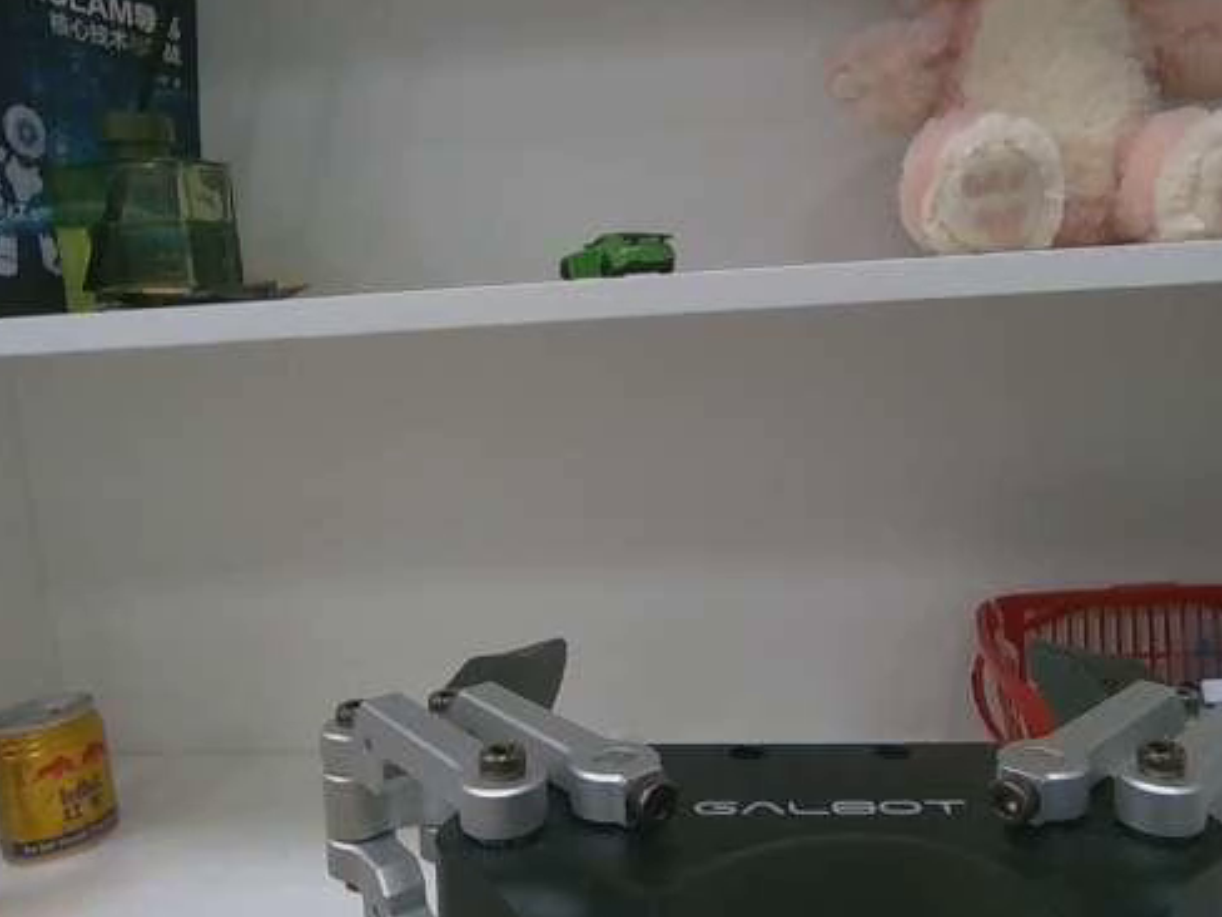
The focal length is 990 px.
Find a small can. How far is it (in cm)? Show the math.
Pixel: (51, 775)
Endpoints: (36, 699), (64, 851)
Size in pixels = sqrt((64 - 36)^2 + (851 - 699)^2) = 155 px
Real size ≈ 9.9 cm
Distance from the camera = focal length * real size / size in pixels = 990 * 9.9 / 155 = 63.2 cm
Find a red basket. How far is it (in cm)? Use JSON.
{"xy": [1190, 632], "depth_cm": 66.9}
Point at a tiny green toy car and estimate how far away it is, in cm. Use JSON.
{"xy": [624, 254], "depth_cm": 50.3}
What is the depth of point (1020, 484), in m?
0.678
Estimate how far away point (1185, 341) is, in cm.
65.4
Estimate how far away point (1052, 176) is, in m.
0.439
